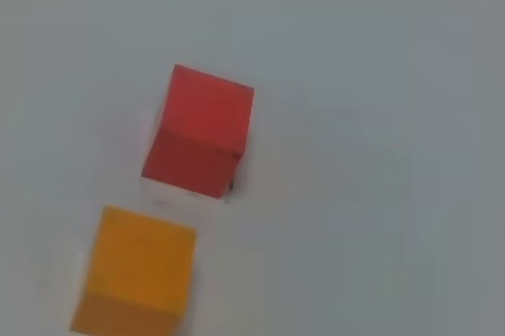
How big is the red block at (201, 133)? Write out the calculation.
Physical size ≈ 5.3 cm
Edges: (185, 187), (218, 78)
Size in pixels = √((218 - 185)² + (187 - 78)²) = 114 px
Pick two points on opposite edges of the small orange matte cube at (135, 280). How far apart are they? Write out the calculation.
Physical size ≈ 4.0 cm
Edges: (89, 267), (188, 295)
Size in pixels = √((188 - 89)² + (295 - 267)²) = 103 px
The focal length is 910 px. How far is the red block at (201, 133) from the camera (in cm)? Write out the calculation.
Distance = focal length · physical size / size in pixels = 910 · 5.3 / 114 = 42.3 cm
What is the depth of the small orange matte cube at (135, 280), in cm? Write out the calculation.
Distance = focal length · physical size / size in pixels = 910 · 4.0 / 103 = 35.3 cm
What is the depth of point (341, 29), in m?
0.531
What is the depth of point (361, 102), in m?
0.500
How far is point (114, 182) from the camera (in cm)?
42.5
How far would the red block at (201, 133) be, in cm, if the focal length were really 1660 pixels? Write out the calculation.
Distance = focal length · physical size / size in pixels = 1660 · 5.3 / 114 = 77.2 cm
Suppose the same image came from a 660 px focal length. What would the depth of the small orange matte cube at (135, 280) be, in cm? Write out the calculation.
Distance = focal length · physical size / size in pixels = 660 · 4.0 / 103 = 25.6 cm
